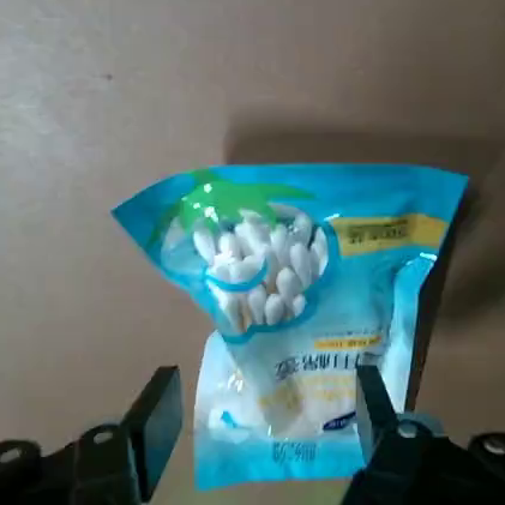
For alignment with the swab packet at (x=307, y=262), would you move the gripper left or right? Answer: The swab packet at (x=307, y=262)? right.
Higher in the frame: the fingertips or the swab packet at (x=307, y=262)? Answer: The swab packet at (x=307, y=262) is higher in the frame.
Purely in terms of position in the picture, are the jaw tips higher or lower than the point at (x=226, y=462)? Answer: The jaw tips are higher in the picture.
